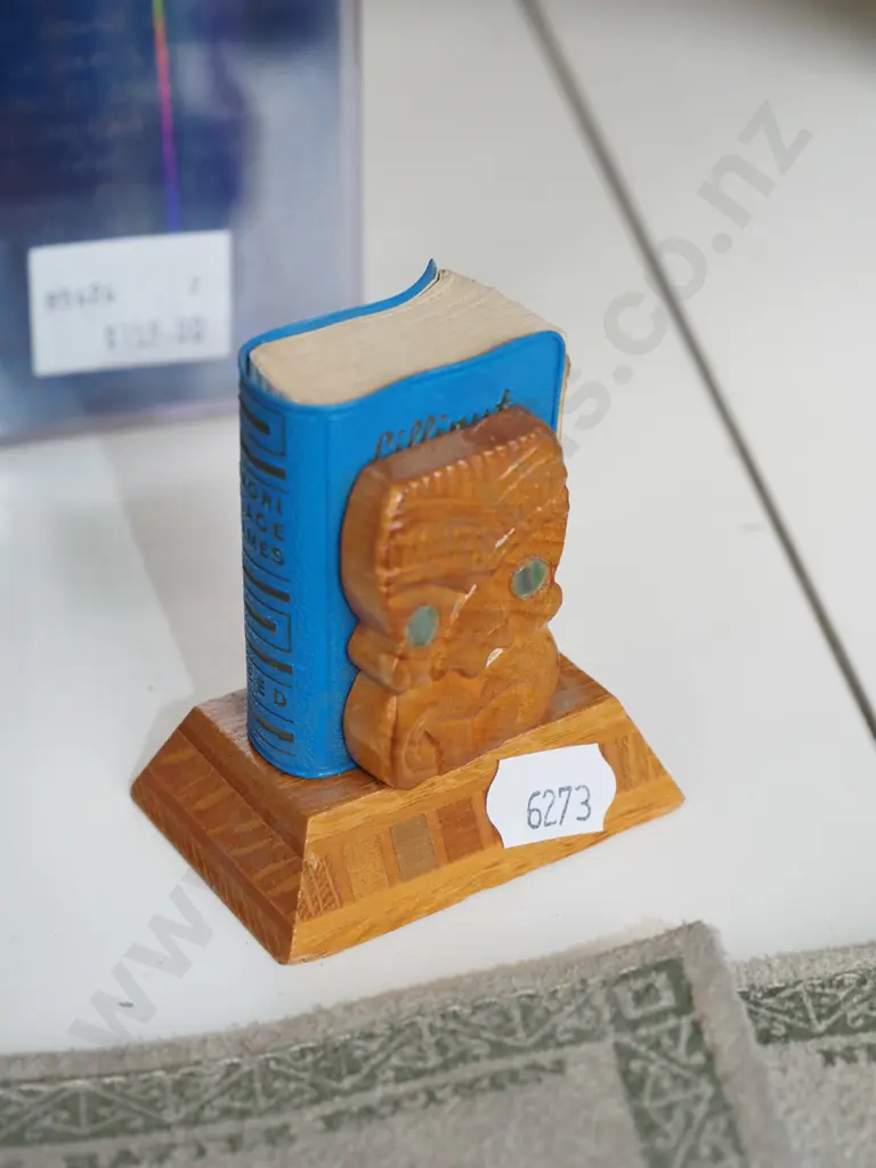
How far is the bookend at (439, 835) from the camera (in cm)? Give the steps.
Endpoints: (187, 864), (605, 690)
Real size ≈ 5.9 cm
Size in pixels = √((605 - 187)² + (864 - 690)²) = 453 px
Focal length ≈ 2430 px
Distance from the camera = focal length · real size / size in pixels = 2430 · 5.9 / 453 = 31.6 cm
